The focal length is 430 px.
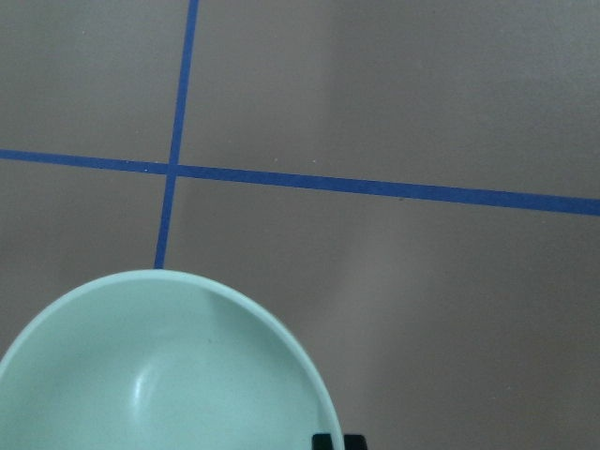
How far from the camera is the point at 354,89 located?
12.74 inches

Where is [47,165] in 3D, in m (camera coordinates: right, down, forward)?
(-0.255, -0.059, 0.436)

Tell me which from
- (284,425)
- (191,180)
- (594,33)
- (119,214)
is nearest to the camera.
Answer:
(284,425)

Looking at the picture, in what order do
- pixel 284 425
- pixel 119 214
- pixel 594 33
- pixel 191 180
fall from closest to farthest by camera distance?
1. pixel 284 425
2. pixel 594 33
3. pixel 191 180
4. pixel 119 214

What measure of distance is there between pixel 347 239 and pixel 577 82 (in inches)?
7.04

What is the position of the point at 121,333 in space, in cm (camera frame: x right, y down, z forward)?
(-7.5, 4.6, 18.1)

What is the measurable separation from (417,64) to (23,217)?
40.5 centimetres

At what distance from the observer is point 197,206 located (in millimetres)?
367

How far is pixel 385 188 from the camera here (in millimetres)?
310

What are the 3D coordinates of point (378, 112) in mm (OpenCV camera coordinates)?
(57, -81, 316)

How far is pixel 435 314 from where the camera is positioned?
0.29m

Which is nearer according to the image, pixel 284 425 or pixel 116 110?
pixel 284 425

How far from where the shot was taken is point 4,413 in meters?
0.16

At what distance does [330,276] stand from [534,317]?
0.445 feet

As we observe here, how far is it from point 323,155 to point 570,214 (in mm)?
168

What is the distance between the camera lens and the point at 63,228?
42.1 cm

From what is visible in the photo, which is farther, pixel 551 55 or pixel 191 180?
pixel 191 180

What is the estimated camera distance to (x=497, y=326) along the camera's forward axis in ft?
0.91

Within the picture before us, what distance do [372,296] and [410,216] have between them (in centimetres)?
6.3

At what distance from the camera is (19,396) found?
0.546 ft

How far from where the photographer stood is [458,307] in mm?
287

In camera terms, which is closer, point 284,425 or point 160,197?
point 284,425

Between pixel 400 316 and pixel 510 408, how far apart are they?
0.09 meters
